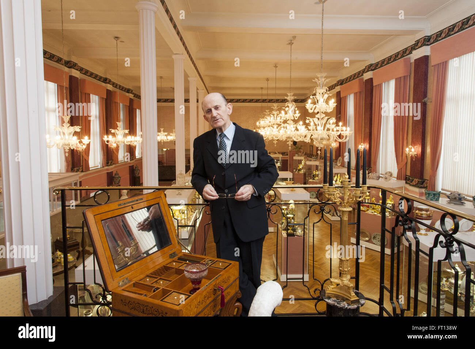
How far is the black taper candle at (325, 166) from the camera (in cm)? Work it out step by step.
Endpoints: (325, 148), (325, 184)
Real span ≈ 29.8 cm
Apparent span = 184 - 148 = 36 px
Focal length ≈ 290 px
Distance from the camera = focal length · real span / apparent span = 290 · 29.8 / 36 = 240.1 cm
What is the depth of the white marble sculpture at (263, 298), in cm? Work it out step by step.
Endpoints: (274, 281), (259, 316)
Real span ≈ 13.9 cm
Apparent span = √((274 - 259)² + (316 - 281)²) = 38 px
Distance from the camera = focal length · real span / apparent span = 290 · 13.9 / 38 = 106.1 cm
